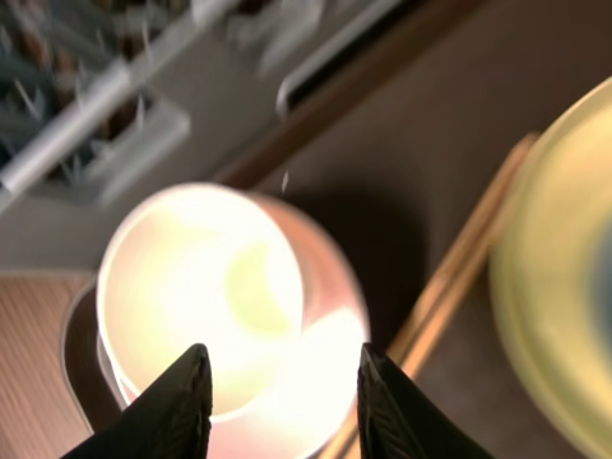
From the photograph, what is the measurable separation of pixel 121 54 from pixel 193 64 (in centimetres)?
13.4

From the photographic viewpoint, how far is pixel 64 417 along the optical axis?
0.24m

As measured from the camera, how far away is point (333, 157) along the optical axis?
0.22m

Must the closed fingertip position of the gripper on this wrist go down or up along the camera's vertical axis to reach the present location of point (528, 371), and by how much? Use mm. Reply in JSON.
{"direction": "down", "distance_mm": 29}

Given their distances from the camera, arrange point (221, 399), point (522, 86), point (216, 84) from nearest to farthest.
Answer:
point (221, 399) < point (216, 84) < point (522, 86)

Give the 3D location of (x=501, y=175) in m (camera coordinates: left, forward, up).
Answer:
(-0.091, 0.198, 0.025)

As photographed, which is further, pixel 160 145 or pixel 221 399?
pixel 160 145

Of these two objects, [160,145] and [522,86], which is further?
[522,86]

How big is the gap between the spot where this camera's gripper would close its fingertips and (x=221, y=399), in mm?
47

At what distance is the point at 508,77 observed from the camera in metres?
0.20

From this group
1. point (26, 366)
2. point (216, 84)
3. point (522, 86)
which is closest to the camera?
point (216, 84)

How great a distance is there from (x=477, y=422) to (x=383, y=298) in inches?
2.77

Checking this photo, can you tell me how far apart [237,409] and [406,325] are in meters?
0.10

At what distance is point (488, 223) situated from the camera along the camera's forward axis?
0.20 metres

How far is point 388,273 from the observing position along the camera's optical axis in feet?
0.69

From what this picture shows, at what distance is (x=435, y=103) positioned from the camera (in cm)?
21.0

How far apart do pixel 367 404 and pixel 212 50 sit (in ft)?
0.40

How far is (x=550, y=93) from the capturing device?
199 mm

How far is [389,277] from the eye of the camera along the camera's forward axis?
0.21m

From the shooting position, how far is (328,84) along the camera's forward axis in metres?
0.21

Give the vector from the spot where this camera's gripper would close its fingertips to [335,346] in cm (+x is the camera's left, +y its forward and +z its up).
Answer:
(-1.7, 6.1, -0.9)

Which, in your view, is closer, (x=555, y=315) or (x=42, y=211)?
(x=42, y=211)

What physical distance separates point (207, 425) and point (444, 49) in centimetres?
20.0

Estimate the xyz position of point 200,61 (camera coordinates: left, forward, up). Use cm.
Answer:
(3.7, 14.3, 5.9)

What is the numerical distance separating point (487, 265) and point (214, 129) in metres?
0.14

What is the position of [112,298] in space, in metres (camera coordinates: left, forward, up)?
(0.068, 0.142, -0.025)

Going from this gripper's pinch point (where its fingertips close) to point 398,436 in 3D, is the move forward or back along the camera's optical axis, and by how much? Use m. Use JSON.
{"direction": "back", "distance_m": 0.021}
